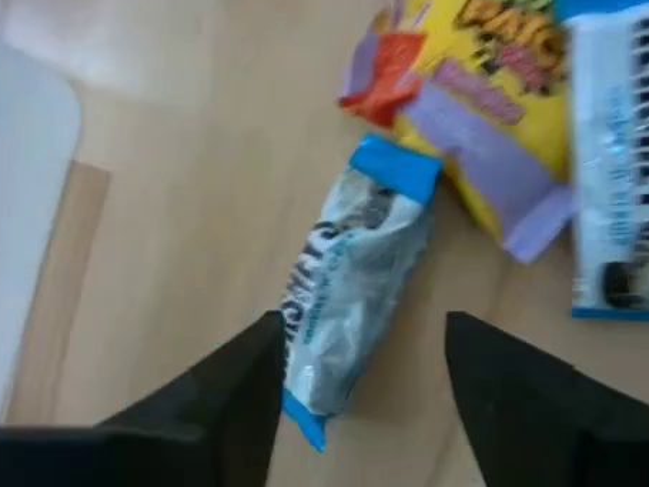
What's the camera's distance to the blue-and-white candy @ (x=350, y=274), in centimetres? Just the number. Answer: 12.1
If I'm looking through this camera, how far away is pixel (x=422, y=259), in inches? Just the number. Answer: 5.5
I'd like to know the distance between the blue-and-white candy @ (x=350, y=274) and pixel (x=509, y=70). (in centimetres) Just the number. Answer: 6.5
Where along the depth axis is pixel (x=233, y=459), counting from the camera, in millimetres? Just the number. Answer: 66
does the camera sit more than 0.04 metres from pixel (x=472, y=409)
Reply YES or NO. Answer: YES
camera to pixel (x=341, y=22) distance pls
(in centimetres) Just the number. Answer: 14.7
